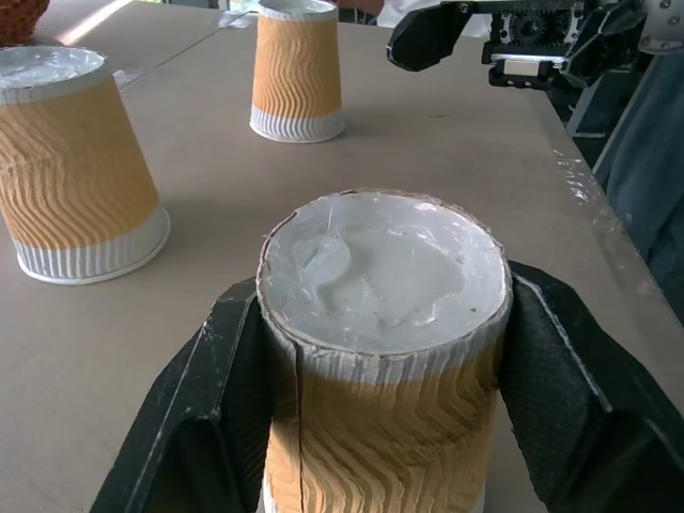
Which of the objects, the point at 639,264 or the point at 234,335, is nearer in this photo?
the point at 234,335

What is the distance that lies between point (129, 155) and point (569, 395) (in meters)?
0.196

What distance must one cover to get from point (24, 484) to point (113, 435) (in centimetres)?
2.5

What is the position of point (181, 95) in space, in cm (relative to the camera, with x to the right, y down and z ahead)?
(-13.8, -13.8, 35.9)

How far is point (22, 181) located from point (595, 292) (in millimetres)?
257

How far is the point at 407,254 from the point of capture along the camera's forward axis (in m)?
0.090

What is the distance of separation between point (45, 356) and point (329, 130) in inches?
9.19

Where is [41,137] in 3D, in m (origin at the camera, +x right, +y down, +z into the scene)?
(-0.112, -0.044, 0.155)

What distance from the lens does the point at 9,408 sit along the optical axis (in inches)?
5.44

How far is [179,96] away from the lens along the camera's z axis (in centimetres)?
35.7

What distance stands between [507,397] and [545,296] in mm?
25

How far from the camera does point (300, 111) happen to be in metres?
0.302

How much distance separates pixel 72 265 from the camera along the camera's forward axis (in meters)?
0.185

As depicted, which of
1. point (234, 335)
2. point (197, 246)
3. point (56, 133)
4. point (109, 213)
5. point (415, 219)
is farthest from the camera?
point (197, 246)

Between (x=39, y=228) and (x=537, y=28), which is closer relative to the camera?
(x=39, y=228)

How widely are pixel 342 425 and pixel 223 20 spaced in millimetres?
603

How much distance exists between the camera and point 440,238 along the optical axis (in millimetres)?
93

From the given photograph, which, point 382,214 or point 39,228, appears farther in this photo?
point 39,228

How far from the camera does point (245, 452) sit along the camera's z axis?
66 millimetres

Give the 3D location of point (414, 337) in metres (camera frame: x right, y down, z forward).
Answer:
(0.012, 0.013, 0.071)

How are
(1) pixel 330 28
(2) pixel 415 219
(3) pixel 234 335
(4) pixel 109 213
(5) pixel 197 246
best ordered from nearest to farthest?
(3) pixel 234 335
(2) pixel 415 219
(4) pixel 109 213
(5) pixel 197 246
(1) pixel 330 28

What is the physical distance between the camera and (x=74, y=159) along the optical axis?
0.166m

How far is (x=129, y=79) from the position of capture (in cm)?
38.0
